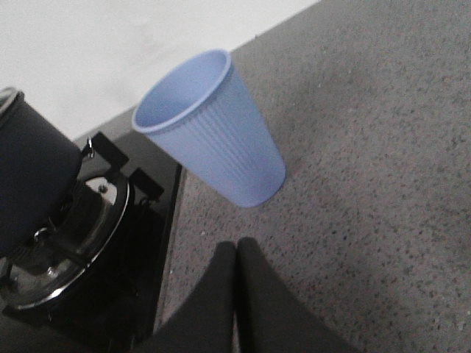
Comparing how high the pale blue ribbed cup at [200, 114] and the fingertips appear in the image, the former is higher.
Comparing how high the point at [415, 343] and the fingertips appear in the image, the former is lower.
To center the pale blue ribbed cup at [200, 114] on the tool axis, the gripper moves 2.2 cm to the left and 2.5 cm up.
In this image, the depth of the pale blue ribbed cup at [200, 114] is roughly 21.9 cm.
